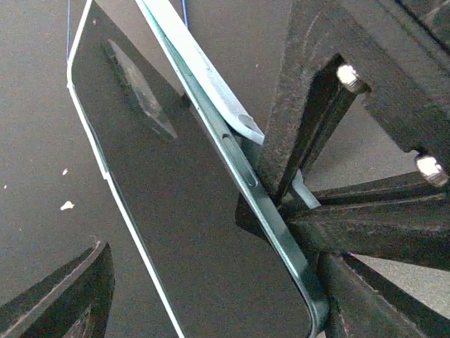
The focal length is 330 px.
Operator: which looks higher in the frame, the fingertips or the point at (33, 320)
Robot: the fingertips
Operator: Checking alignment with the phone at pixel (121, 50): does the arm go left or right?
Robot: left
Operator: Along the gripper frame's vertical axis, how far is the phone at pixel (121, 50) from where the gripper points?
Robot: up 52 mm
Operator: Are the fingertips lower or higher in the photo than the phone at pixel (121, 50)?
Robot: lower
